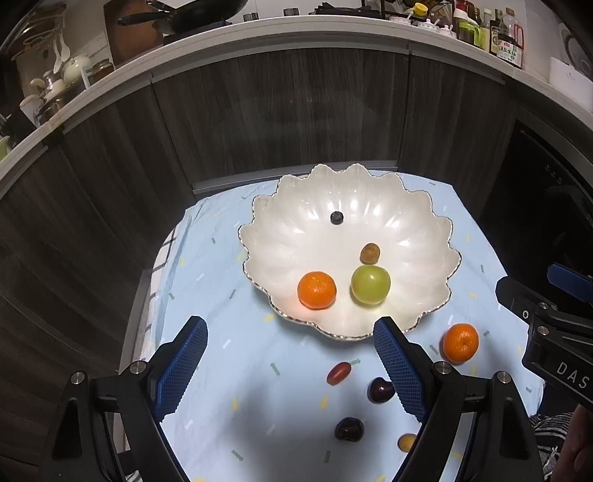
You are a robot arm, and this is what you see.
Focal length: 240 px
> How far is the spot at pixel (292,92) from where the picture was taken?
46.2 cm
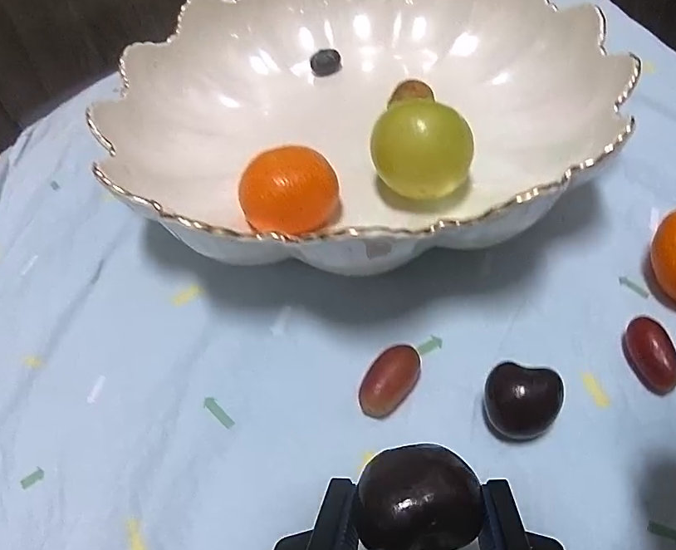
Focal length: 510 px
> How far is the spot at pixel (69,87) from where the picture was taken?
53.3 cm
